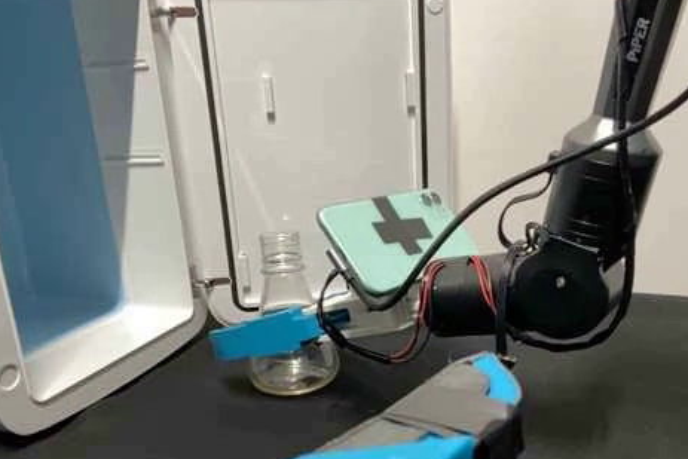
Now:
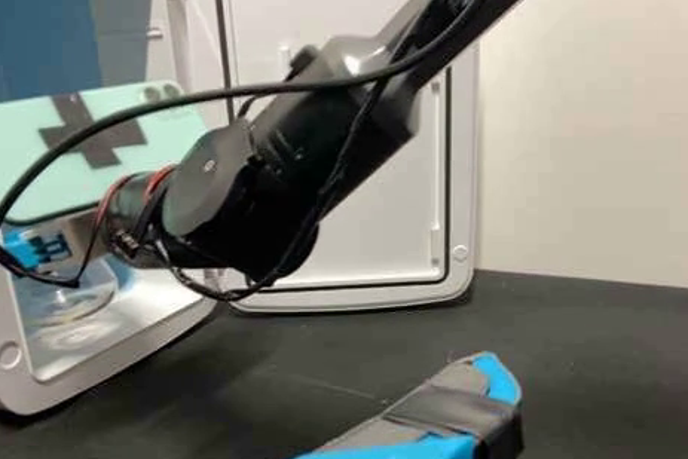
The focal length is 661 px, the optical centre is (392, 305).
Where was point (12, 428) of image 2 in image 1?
[12, 449]
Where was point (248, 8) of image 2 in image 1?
[231, 39]
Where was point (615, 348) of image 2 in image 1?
[591, 353]
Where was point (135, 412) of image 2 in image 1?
[130, 428]
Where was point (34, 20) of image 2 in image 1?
[23, 55]
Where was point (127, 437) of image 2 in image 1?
[123, 452]
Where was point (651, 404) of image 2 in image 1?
[625, 404]
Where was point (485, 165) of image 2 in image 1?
[462, 183]
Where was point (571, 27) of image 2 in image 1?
[538, 51]
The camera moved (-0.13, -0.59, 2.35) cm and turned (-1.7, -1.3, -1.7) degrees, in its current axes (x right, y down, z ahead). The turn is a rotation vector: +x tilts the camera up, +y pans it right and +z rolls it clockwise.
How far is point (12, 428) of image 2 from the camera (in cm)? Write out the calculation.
In image 1: (12, 449)
Lens distortion: too large to triangulate
Depth ≈ 47.9 cm
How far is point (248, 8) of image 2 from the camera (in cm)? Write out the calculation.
In image 1: (231, 39)
Lens distortion: small
Corrected for the turn = (231, 39) rotated by (1.7, 1.3, 1.7) degrees = (253, 13)
Disparity in x = 253 − 248 = 5 px, too small to triangulate
Depth ≈ 59.6 cm
